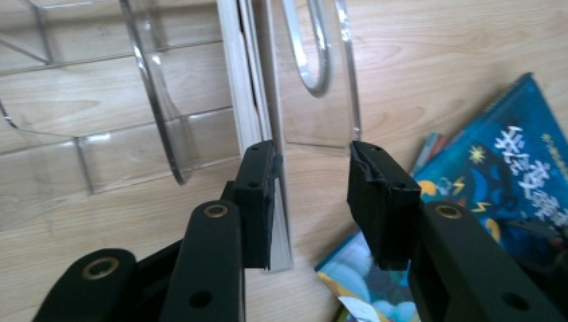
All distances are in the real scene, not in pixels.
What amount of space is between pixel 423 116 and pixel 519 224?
14.4cm

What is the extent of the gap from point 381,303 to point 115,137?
27.5cm

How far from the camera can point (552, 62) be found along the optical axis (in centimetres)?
33.3

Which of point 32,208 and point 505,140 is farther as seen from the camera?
point 505,140

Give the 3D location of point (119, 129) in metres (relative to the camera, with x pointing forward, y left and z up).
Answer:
(0.233, 0.132, 0.025)

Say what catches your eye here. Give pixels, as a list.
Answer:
- upright book [251,101]
- clear divider [315,101]

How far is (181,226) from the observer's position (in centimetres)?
25.0

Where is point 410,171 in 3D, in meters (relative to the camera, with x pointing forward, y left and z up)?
(0.300, -0.131, -0.010)

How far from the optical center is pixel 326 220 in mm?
282

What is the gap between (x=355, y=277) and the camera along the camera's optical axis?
0.26 metres

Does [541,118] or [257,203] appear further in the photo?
[541,118]

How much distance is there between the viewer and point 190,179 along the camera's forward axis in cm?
24.9

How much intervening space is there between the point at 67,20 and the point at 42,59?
0.04 m

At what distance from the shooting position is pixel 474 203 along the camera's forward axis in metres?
0.29

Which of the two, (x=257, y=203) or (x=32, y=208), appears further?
(x=32, y=208)

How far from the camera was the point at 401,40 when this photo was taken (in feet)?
0.94

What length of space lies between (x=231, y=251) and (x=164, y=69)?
0.22 m

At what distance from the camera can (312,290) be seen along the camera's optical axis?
0.934ft
